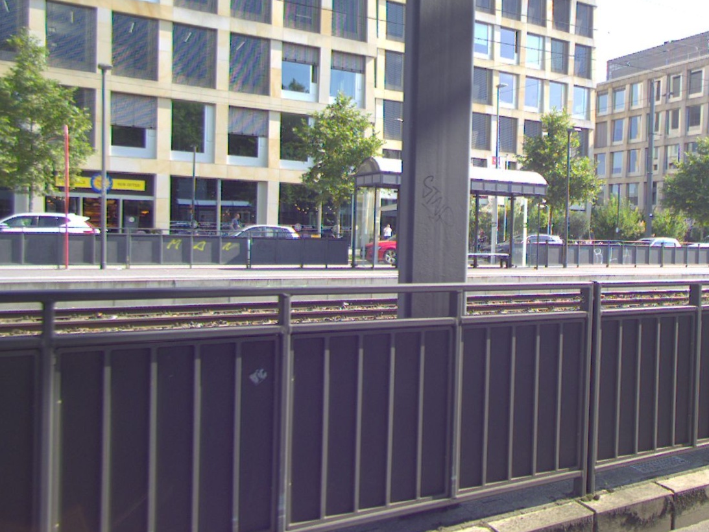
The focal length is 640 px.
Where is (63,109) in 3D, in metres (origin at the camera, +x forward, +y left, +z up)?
(25.19, 10.53, 5.54)

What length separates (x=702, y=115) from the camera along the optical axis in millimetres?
60119

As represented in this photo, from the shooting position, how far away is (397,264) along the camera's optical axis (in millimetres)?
2566

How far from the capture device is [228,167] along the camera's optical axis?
34.9 m

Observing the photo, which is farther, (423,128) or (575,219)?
(575,219)

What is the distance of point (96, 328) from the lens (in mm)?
9354

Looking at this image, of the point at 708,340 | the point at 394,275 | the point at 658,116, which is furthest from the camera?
the point at 658,116

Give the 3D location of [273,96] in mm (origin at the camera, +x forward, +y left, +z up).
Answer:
(35566, 4310, 8874)

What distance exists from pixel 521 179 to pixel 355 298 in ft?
25.9

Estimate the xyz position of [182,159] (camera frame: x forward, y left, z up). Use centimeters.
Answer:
(3407, 858, 522)

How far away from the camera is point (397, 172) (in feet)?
8.42

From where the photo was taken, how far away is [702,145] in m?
39.4

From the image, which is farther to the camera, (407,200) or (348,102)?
(348,102)

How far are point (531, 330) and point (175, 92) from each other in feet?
100

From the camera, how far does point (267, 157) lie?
35647mm

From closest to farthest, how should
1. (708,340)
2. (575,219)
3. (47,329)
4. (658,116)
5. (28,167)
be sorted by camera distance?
(708,340) → (47,329) → (28,167) → (575,219) → (658,116)

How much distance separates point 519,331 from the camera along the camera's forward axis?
6.40 meters

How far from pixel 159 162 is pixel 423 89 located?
32.9 m

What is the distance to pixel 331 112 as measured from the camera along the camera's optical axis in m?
30.4

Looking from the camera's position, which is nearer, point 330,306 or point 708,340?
point 708,340

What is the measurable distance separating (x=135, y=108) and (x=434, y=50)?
109 feet

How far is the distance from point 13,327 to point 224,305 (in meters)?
3.48

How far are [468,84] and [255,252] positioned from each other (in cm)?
1542
